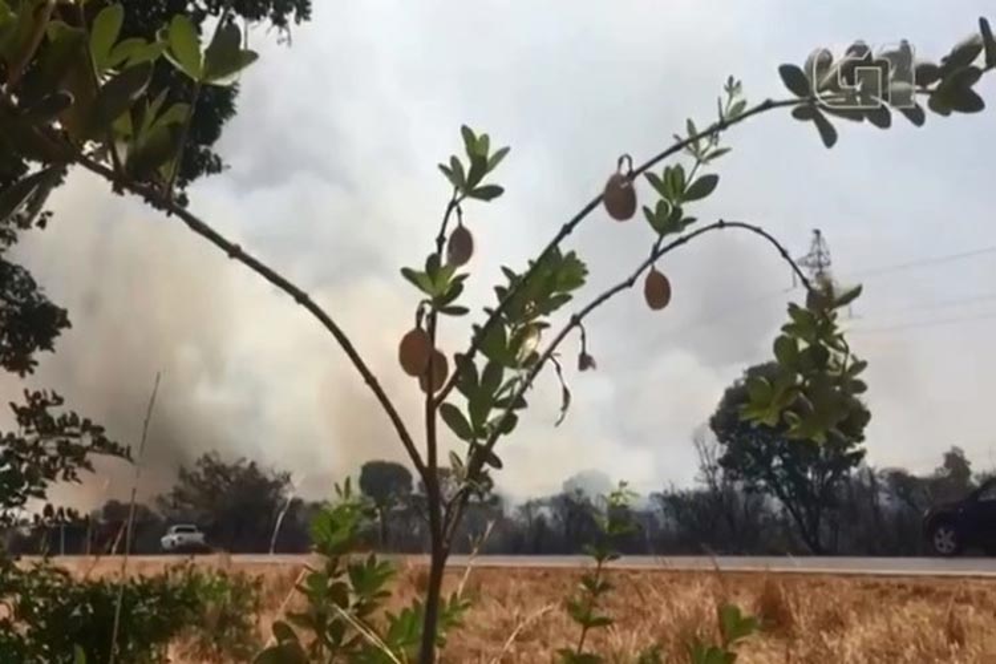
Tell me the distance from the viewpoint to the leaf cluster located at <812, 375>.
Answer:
I'd estimate 147 cm.
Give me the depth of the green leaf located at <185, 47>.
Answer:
Depth: 116 cm.
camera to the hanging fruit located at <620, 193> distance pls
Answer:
134 cm from the camera.
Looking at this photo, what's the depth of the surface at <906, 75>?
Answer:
Looks like 144 cm.
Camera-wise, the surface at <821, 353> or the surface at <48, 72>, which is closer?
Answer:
It looks like the surface at <48, 72> is nearer.
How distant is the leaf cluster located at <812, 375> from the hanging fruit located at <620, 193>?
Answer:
Estimated: 24 cm.
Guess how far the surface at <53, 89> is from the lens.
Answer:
It's about 105 cm away.
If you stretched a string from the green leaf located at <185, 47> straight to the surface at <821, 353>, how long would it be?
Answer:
Estimated: 56 cm.
